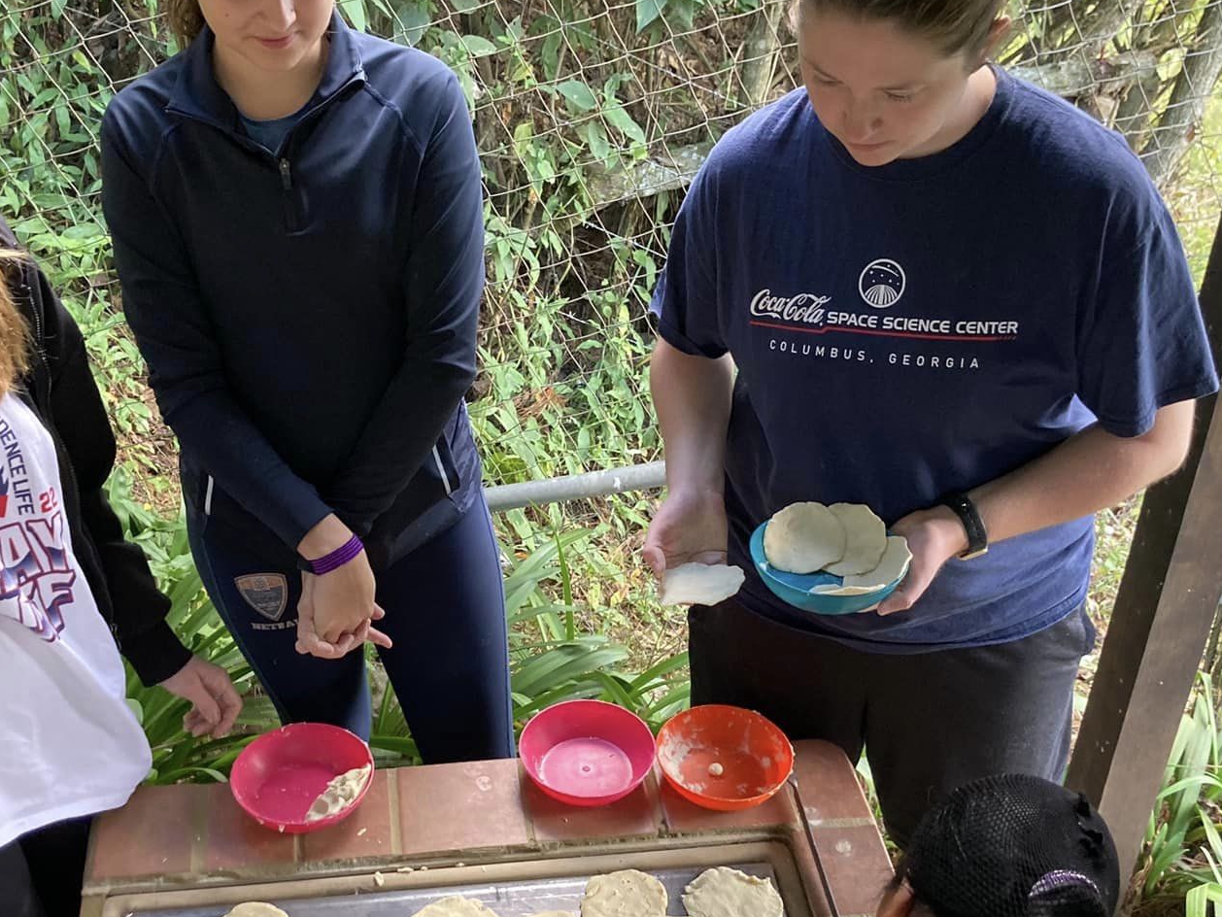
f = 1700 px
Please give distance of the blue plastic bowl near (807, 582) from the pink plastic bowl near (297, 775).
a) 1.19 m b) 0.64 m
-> b
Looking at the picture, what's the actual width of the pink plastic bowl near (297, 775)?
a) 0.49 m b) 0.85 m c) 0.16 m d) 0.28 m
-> c
